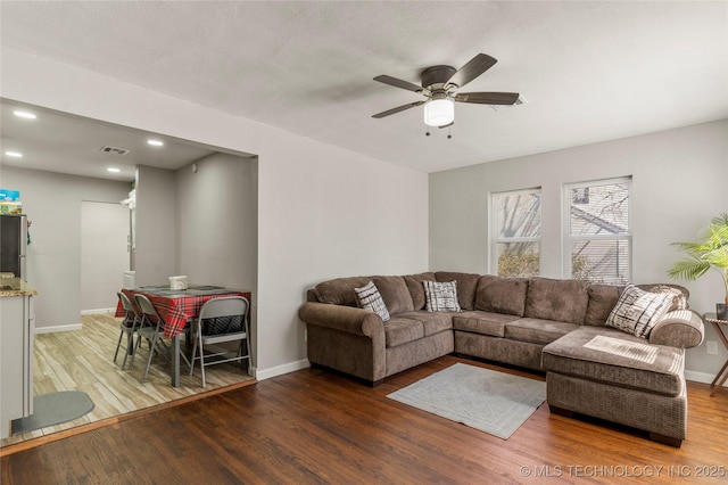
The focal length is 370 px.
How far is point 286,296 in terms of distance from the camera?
390cm

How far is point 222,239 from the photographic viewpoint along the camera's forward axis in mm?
4500

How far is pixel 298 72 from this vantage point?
8.61 feet

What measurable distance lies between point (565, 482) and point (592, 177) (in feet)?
11.5

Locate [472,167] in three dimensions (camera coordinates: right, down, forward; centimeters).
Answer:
(159, -109, 541)

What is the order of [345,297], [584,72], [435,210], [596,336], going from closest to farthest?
[584,72]
[596,336]
[345,297]
[435,210]

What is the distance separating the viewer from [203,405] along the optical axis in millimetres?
3002

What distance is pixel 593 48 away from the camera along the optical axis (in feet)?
7.54

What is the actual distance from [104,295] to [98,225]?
52.2 inches

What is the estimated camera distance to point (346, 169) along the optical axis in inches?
182

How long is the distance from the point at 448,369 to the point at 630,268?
2.36 meters

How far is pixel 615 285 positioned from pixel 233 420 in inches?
164

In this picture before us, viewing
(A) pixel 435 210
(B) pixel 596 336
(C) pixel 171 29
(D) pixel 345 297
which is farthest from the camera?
(A) pixel 435 210

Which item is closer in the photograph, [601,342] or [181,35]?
[181,35]

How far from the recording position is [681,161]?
12.4 feet

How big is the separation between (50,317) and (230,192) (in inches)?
153

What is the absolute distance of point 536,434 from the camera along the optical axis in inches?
99.5

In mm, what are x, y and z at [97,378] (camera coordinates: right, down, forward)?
(-2576, 1313, 3570)

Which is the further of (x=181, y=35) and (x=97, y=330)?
(x=97, y=330)

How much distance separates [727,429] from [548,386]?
116 centimetres

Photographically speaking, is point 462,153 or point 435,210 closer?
point 462,153

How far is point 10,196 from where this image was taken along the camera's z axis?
13.3 ft

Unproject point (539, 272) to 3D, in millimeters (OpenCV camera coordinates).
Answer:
(2288, 392, 4812)
